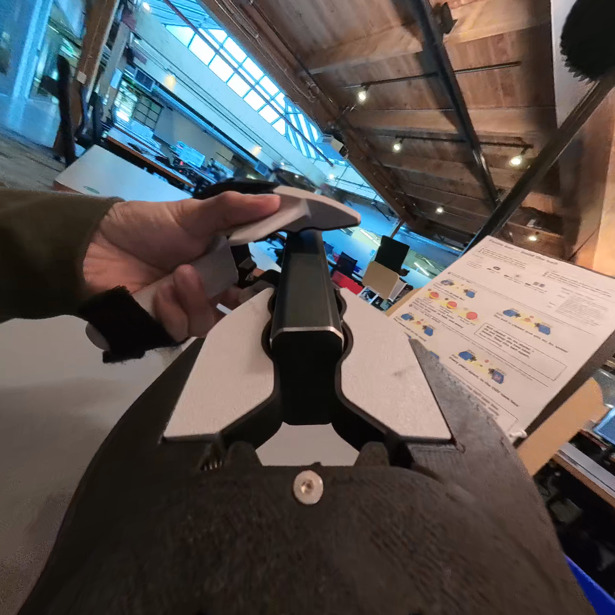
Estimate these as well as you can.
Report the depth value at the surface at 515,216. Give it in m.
About 4.905 metres from the camera.
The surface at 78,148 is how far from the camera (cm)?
It's roughly 295.2 centimetres from the lens.
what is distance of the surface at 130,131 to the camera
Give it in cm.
Looks like 340.3 centimetres.
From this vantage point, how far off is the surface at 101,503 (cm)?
Roughly 5.1 centimetres from the viewpoint.
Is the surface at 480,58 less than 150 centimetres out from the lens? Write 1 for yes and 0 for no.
0
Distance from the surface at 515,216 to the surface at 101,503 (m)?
My estimate is 6.535 metres.
